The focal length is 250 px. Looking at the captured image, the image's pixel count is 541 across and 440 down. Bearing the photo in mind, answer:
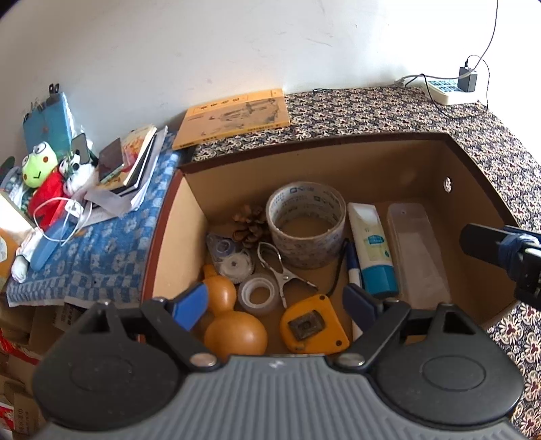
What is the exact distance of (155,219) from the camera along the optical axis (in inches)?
15.51

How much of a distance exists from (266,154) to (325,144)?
0.205 ft

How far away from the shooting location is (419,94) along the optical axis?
1.708 ft

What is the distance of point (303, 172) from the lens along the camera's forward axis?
11.04 inches

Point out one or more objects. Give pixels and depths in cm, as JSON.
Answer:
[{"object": "wide tape roll", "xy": [306, 223], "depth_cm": 31.8}, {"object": "brown cardboard box", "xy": [338, 162], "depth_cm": 27.3}, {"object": "orange gourd", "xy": [233, 326], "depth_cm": 20.3}, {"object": "pine cone", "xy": [250, 224], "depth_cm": 29.0}, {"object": "metal clip", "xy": [282, 270], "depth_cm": 27.6}, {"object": "yellow book", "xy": [236, 116], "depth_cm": 51.2}]

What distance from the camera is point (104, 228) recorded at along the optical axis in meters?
0.406

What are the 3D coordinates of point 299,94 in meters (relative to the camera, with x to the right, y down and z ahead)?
(0.051, -0.327, 0.570)

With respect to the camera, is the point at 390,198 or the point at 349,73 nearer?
the point at 390,198

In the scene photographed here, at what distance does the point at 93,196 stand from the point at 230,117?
35.9 centimetres

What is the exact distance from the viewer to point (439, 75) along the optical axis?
0.520 meters

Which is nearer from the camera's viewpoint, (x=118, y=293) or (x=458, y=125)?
(x=118, y=293)

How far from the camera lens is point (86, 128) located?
0.557 meters

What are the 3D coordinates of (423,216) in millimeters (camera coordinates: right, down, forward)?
(178, -11, 276)

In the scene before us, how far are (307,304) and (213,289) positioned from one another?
3.69 inches

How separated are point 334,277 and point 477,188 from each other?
0.609 feet

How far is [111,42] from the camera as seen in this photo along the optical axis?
0.397 m

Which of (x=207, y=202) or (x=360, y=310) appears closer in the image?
(x=360, y=310)

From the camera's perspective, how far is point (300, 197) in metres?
0.297
